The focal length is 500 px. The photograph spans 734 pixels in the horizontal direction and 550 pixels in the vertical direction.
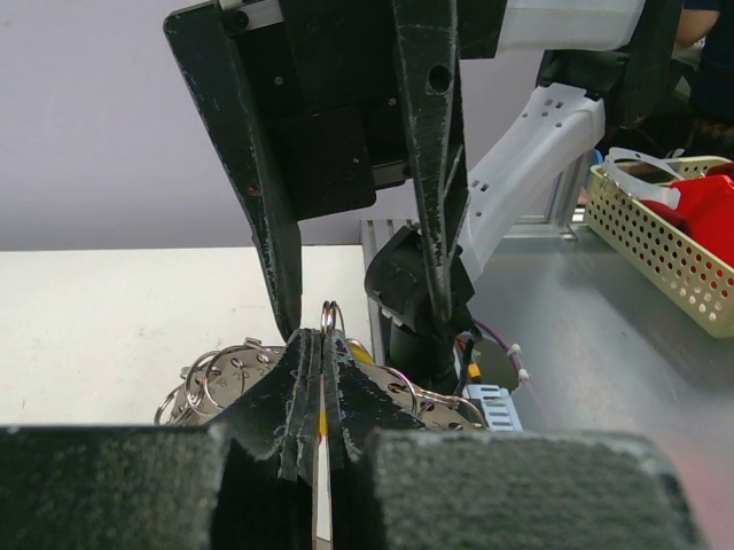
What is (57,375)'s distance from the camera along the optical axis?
18.94 inches

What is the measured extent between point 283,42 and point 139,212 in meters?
0.614

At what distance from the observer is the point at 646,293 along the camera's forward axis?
2.093 feet

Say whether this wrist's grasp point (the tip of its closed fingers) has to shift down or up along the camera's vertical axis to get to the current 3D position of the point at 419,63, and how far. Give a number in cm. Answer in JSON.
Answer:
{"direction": "up", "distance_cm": 9.0}

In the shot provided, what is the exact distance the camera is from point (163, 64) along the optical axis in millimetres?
614

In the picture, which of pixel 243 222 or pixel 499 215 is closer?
pixel 499 215

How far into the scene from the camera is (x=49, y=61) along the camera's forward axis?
1.960ft

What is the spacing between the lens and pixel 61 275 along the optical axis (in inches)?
24.44

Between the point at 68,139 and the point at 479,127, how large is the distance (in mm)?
565

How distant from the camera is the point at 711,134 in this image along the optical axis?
1447mm

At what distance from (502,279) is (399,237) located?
251 mm

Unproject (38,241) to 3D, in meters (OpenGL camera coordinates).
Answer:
(-0.510, 0.053, -0.729)

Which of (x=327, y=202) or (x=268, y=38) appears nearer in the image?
(x=268, y=38)

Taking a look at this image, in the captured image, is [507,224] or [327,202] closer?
[327,202]

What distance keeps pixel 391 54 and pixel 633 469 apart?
18.5 centimetres

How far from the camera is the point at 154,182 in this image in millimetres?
695

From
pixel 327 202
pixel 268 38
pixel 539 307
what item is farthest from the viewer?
pixel 539 307

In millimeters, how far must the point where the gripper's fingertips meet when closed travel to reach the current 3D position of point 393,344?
327

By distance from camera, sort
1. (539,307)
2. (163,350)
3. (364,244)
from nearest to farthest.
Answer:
(163,350) < (539,307) < (364,244)

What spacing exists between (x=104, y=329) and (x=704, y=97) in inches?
62.89

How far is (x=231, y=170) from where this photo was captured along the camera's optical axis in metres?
0.176

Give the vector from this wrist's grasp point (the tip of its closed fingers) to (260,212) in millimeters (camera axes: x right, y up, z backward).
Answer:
(-24, 42, -26)

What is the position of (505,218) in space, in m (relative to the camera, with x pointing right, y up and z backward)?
(0.119, 0.049, -0.444)

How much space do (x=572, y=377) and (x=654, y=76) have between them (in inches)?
11.27

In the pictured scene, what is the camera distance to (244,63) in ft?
0.609

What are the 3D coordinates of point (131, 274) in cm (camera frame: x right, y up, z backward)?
(-31.0, 0.1, -63.0)

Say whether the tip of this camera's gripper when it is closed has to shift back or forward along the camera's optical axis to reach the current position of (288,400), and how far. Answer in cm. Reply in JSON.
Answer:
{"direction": "back", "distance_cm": 6.0}
